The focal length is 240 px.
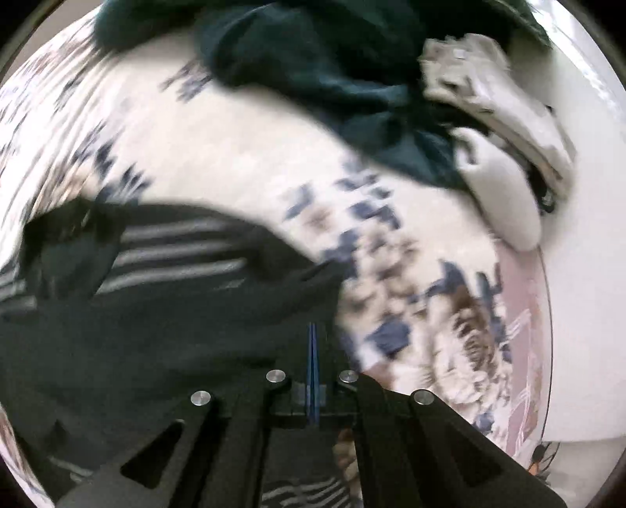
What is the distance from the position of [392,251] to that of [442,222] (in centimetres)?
9.6

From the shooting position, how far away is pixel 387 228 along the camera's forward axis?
0.257 m

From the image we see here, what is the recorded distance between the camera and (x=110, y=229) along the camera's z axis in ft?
0.547

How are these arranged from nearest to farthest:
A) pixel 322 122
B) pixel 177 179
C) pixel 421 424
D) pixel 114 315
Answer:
pixel 421 424 < pixel 114 315 < pixel 177 179 < pixel 322 122

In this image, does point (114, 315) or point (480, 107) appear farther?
point (480, 107)

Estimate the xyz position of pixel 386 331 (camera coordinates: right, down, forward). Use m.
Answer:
(0.077, 0.069, 0.239)

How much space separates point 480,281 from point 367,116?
10.65 inches

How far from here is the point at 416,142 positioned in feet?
0.864

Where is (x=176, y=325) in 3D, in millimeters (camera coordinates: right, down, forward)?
(-110, 48, 167)

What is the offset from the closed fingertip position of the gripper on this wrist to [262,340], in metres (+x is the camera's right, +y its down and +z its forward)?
(-0.040, 0.021, 0.045)

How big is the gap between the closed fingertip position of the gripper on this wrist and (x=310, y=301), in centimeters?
6.7

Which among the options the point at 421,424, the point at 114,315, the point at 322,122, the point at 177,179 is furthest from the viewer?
the point at 322,122

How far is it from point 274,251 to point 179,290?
89mm

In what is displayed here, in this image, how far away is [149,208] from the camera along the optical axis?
183mm

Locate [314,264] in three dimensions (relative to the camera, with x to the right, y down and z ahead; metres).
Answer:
(0.001, -0.001, 0.215)

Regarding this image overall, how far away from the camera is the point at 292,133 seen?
0.810 feet

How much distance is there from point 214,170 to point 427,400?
247 mm

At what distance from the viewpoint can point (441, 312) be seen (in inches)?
10.29

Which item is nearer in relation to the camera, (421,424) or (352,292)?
(421,424)

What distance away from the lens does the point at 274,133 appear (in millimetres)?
240

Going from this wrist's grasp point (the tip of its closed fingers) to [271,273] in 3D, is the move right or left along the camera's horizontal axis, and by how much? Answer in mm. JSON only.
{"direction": "left", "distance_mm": 36}

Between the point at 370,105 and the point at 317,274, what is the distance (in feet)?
0.696

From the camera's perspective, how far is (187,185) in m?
0.203

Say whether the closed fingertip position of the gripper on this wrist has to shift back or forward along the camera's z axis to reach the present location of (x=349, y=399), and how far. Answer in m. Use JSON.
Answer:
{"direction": "back", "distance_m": 0.056}

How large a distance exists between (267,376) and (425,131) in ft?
1.089

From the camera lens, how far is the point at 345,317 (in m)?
0.229
